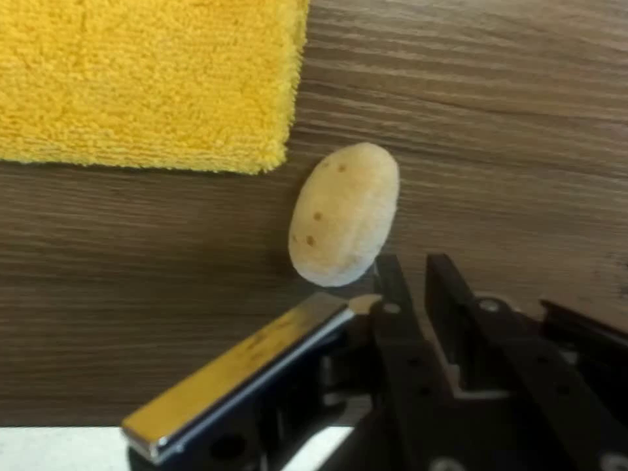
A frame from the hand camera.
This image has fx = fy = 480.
What length does the potato @ (342, 212) have? No need to be exact.
6 cm

What depth would a depth sensor at the camera report for the towel @ (104, 79)? No need to be exact.
17 cm

What's the actual width across the potato @ (342, 212)? No need to be exact.
4 cm

Looking at this photo, is the table @ (549, 105) or the potato @ (342, 212) farther from where the picture was taken?
The table

